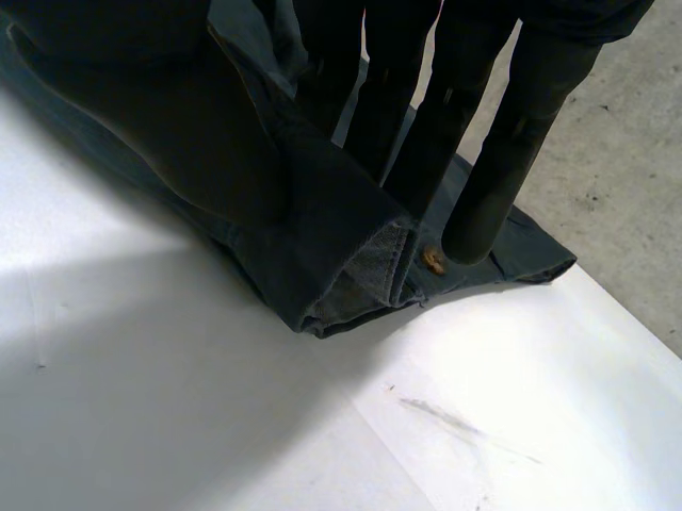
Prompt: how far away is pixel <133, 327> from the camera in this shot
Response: It's about 123 millimetres away.

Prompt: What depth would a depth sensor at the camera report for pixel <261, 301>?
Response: I'd estimate 159 millimetres.

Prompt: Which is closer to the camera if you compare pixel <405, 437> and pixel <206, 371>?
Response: Going with pixel <206, 371>.

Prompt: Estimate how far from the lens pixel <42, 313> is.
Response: Close to 113 millimetres.

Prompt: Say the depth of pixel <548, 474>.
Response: 183 millimetres, roughly.

